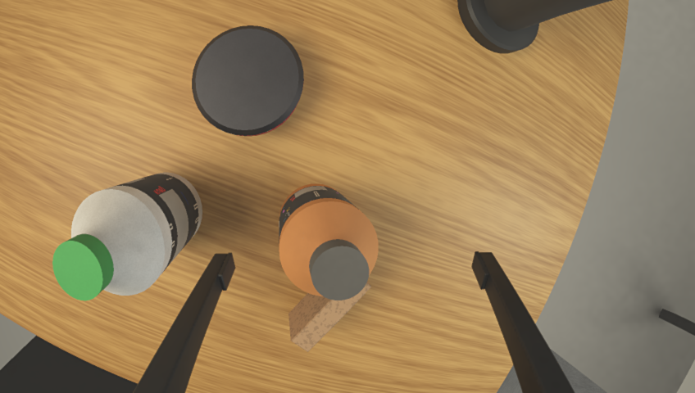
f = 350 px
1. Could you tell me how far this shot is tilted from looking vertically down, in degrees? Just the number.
14
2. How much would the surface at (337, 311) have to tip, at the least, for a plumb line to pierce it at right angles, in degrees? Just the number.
0
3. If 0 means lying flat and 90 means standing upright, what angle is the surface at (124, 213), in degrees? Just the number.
57
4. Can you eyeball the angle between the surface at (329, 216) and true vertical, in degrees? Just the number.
35
